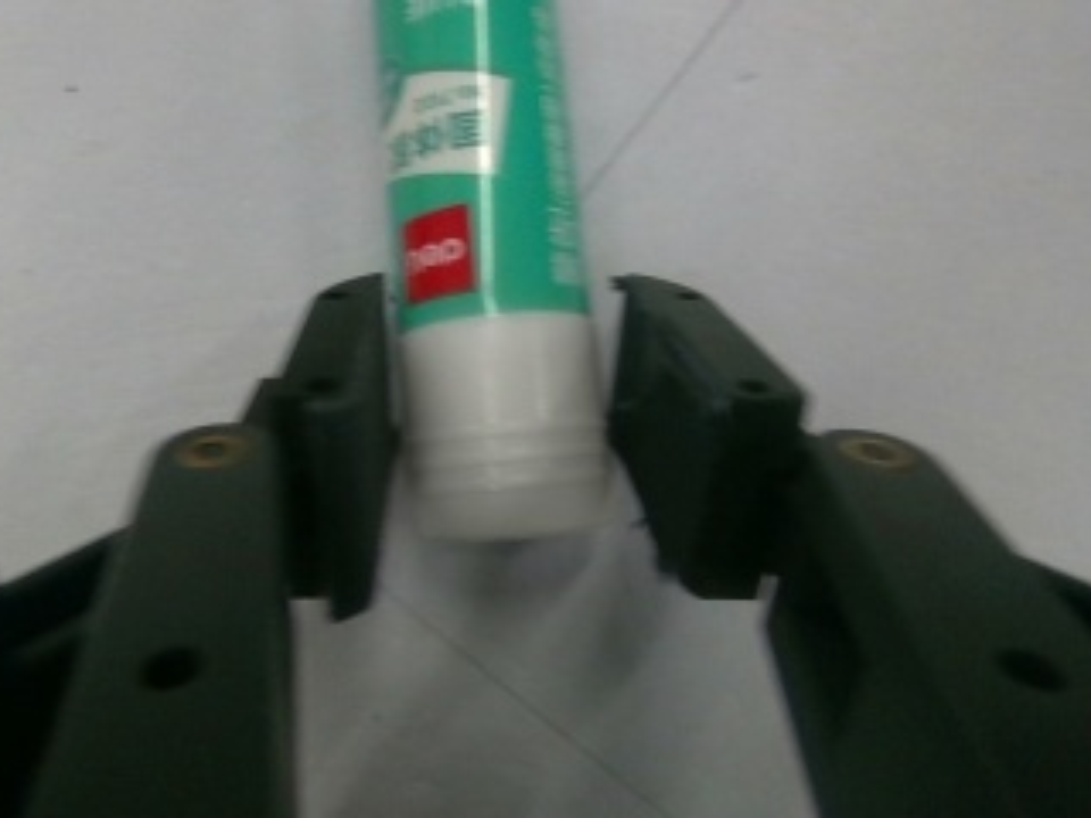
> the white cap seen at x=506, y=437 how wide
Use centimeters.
2.3 centimeters.
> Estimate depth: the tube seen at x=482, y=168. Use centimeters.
8.6 centimeters.
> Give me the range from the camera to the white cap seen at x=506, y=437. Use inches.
3.3 inches.
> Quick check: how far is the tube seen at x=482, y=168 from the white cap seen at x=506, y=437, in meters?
0.032 meters.
